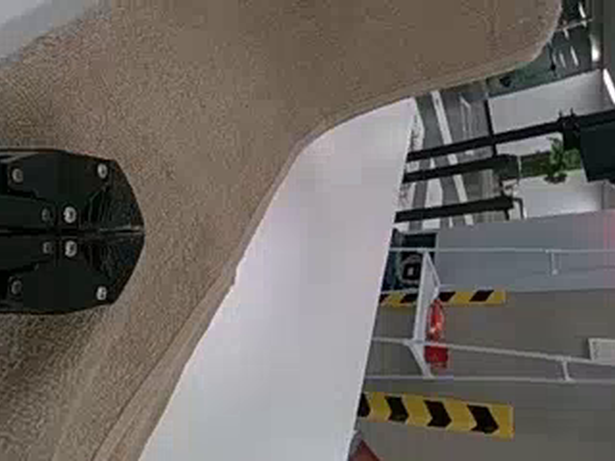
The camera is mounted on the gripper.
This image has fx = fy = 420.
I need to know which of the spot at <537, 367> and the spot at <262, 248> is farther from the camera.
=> the spot at <537, 367>
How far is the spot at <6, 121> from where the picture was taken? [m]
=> 0.17 m
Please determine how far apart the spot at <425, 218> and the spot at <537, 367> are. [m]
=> 0.83 m
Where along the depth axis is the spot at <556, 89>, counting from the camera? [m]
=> 9.06 m
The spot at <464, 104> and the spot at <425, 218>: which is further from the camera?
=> the spot at <464, 104>
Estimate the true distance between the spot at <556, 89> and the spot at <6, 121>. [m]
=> 10.79 m
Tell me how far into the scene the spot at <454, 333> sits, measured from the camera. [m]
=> 2.16 m
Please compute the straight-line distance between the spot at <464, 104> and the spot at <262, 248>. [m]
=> 7.96 m
